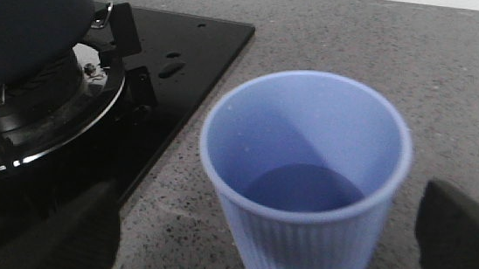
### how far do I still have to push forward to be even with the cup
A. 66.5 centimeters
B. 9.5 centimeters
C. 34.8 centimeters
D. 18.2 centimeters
B

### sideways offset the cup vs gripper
Right: 1.6 centimeters.

